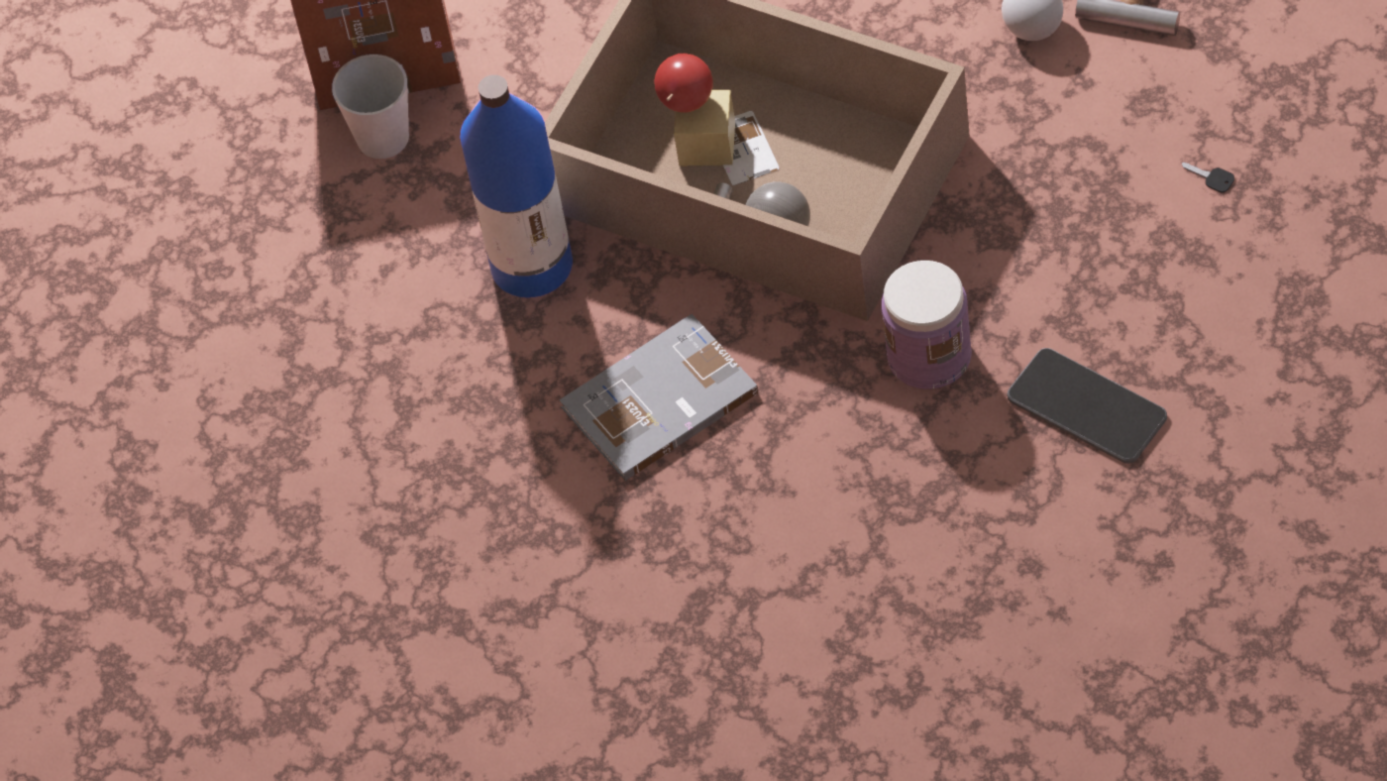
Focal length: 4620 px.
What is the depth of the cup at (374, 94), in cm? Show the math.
Actual size ≈ 11.0 cm
Opposite edges: (356, 57), (401, 149)
Size in pixels = sqrt((401 - 356)^2 + (149 - 57)^2) = 102 px
Distance from the camera = focal length * actual size / size in pixels = 4620 * 11.0 / 102 = 498.2 cm
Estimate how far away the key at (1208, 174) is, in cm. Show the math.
Actual size ≈ 5.6 cm
Opposite edges: (1182, 163), (1230, 184)
Size in pixels = sqrt((1230 - 1182)^2 + (184 - 163)^2) = 52 px
Distance from the camera = focal length * actual size / size in pixels = 4620 * 5.6 / 52 = 497.5 cm
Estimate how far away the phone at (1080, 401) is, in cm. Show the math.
Actual size ≈ 15.5 cm
Opposite edges: (1023, 371), (1151, 439)
Size in pixels = sqrt((1151 - 1023)^2 + (439 - 371)^2) = 145 px
Distance from the camera = focal length * actual size / size in pixels = 4620 * 15.5 / 145 = 493.9 cm
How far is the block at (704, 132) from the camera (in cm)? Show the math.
Actual size ≈ 6.6 cm
Opposite edges: (704, 104), (704, 165)
Size in pixels = 165 - 104 = 61 px
Distance from the camera = focal length * actual size / size in pixels = 4620 * 6.6 / 61 = 499.9 cm
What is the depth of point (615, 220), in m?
4.90
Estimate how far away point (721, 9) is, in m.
4.95
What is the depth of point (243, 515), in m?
4.77
